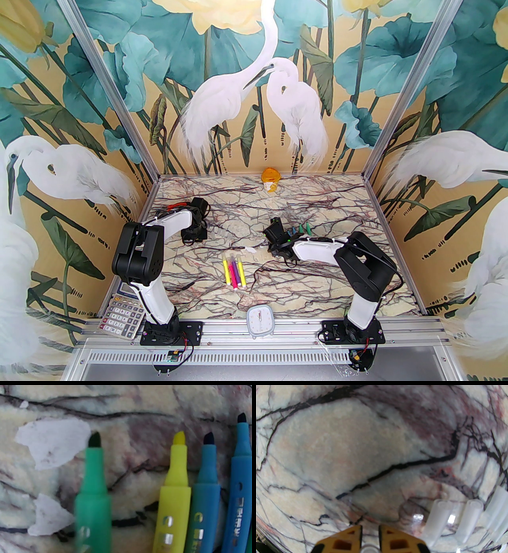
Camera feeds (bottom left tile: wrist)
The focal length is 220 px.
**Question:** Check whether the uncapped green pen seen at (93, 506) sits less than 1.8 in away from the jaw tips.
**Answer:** Yep

